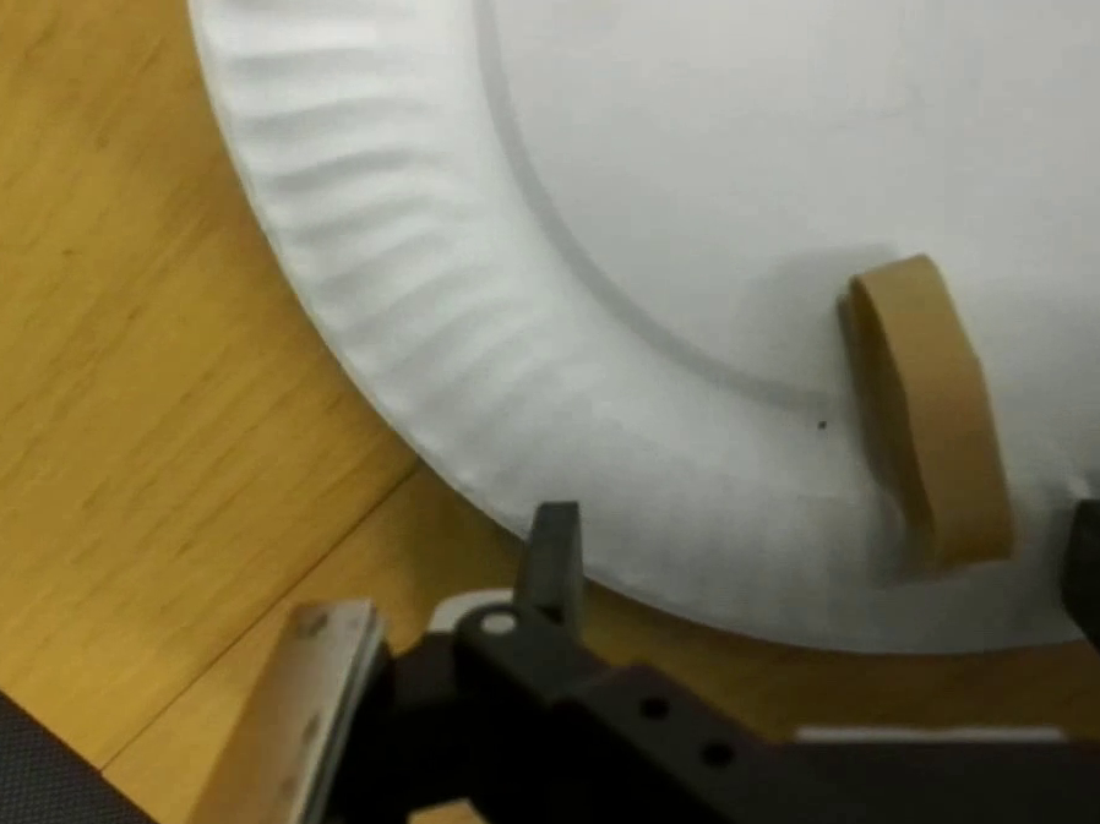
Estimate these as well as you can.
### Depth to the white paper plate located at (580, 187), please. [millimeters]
Roughly 161 millimeters from the viewpoint.

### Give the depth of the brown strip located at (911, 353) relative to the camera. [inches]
It's roughly 5.7 inches from the lens.

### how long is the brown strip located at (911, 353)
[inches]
It's 2.1 inches long.

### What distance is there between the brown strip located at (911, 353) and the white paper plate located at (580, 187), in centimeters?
It's about 6.5 centimeters.

